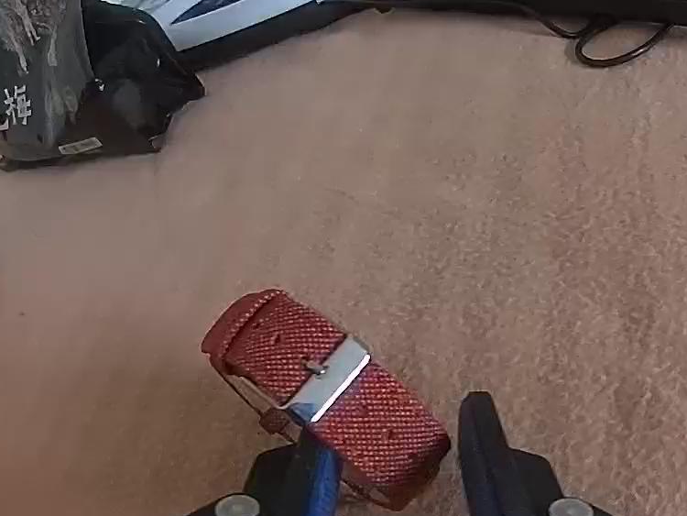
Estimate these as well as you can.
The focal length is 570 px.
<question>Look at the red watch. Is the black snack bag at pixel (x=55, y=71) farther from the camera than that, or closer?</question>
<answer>Farther.</answer>
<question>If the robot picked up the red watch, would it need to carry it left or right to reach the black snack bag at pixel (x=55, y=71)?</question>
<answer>Left.</answer>
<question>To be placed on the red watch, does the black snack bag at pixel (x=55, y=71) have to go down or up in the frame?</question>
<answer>Down.</answer>
